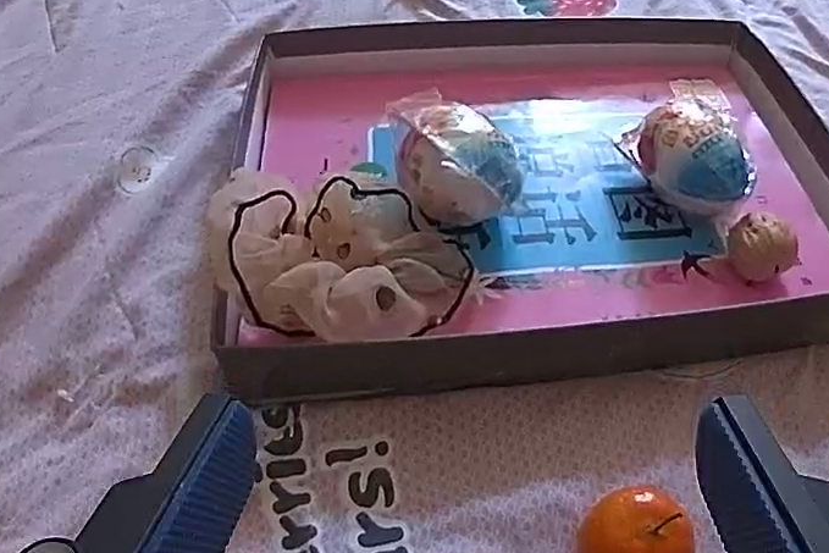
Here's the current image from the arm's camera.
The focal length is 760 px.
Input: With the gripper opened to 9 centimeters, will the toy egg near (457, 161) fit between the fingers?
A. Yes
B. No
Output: A.
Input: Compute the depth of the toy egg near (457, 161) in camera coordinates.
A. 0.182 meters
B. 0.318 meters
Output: B.
